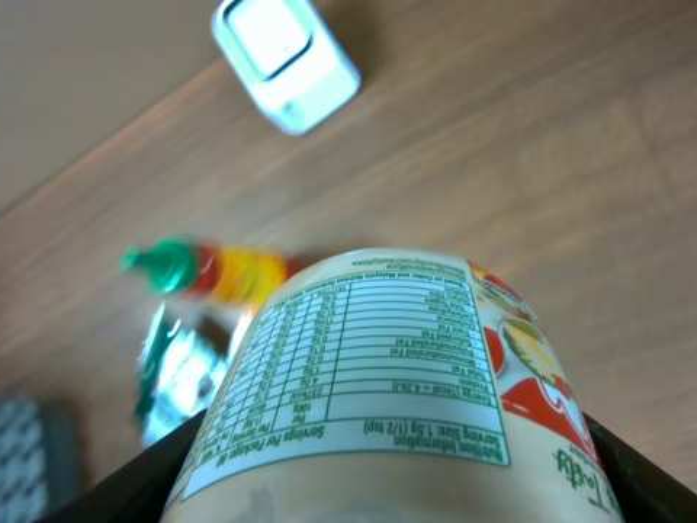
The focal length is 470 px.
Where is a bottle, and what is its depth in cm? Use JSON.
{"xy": [196, 269], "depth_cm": 34.2}
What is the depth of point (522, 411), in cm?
6.7
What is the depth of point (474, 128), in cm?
42.7
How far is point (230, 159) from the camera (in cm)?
53.5
